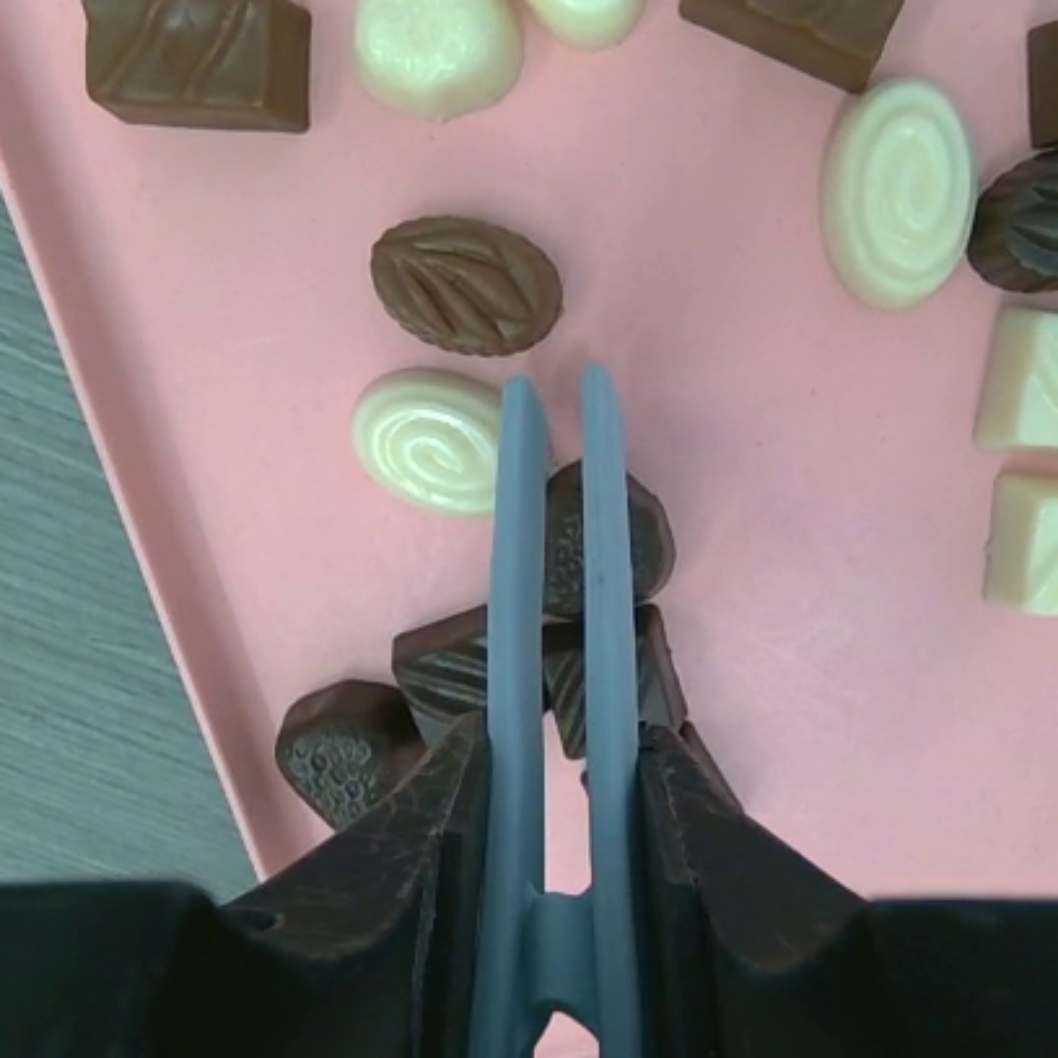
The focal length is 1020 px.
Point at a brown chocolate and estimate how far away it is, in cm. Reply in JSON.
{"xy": [167, 63], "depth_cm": 16.9}
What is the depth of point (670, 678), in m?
0.203
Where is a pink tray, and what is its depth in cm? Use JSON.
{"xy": [934, 740], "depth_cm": 21.6}
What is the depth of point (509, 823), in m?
0.114
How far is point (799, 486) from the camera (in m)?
0.202
